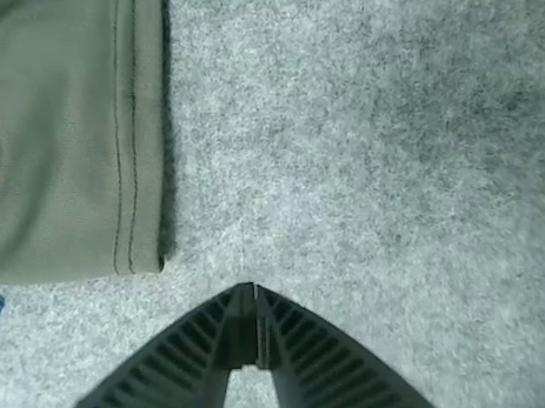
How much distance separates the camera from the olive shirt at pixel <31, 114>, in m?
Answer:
0.226 m
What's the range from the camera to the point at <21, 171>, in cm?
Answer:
23.3 cm
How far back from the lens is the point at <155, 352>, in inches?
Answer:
4.1 in
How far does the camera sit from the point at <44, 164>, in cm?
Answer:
22.8 cm
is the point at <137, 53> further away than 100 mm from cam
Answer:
Yes
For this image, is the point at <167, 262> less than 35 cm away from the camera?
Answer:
Yes
